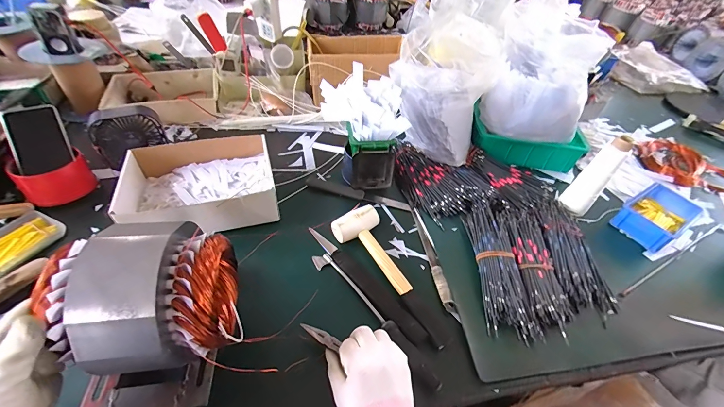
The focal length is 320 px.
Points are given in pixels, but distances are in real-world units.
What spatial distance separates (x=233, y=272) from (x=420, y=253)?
31.2 cm

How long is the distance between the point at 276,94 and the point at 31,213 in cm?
53.9

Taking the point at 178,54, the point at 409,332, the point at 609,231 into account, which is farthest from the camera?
the point at 178,54

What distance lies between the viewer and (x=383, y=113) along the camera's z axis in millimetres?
574

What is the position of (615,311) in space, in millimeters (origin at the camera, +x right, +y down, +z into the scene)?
(409, 174, 515)

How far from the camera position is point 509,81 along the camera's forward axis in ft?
2.19

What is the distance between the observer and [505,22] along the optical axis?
780 millimetres

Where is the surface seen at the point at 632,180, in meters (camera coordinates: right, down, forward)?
(0.638, -0.054, 0.751)

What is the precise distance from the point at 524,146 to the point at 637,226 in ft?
0.86

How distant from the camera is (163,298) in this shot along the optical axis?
301 mm

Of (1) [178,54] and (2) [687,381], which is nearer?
(2) [687,381]

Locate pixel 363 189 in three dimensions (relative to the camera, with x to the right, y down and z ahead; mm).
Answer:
(2, -28, 638)

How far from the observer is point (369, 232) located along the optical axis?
1.869ft

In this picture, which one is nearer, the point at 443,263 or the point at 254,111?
the point at 443,263

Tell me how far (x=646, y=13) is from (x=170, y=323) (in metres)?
2.11

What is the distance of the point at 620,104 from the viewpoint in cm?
105.0

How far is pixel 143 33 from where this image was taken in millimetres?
1141

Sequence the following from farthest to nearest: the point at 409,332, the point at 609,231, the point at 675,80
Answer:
the point at 675,80
the point at 609,231
the point at 409,332

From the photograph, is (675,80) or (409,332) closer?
(409,332)

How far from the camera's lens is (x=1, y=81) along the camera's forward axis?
0.74 m

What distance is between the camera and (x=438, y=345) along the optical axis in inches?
17.58

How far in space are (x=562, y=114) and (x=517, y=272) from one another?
0.35m

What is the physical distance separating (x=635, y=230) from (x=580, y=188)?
0.13 m
